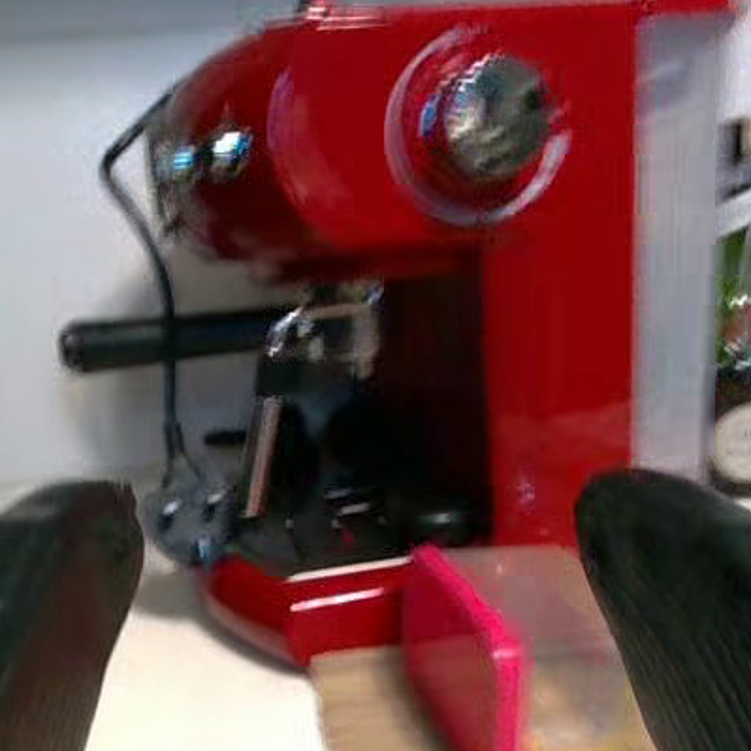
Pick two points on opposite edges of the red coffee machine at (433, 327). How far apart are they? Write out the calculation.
Actual size ≈ 27.8 cm
Opposite edges: (156, 329), (711, 326)
Size in pixels = √((711 − 156)² + (329 − 326)²) = 555 px
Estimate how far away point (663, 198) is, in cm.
33.5
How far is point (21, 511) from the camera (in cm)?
7.9
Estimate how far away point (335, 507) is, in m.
0.446
